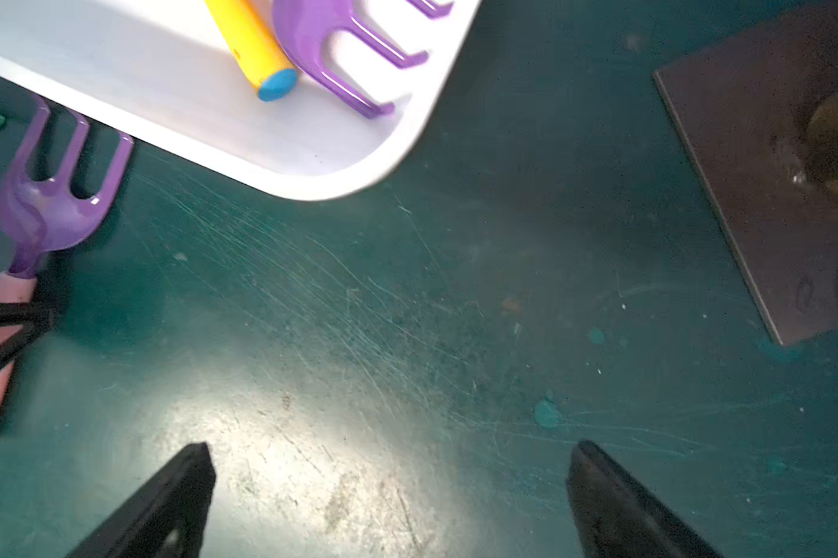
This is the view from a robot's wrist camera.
In the photo, do the fingertips sit to the right or to the left of the purple fork located at column 47, row 221?
1. left
2. right
Answer:
2
if the gripper shifts left, is it moving away from the dark base plate located at column 835, row 260?
1. No
2. Yes
Answer:
2
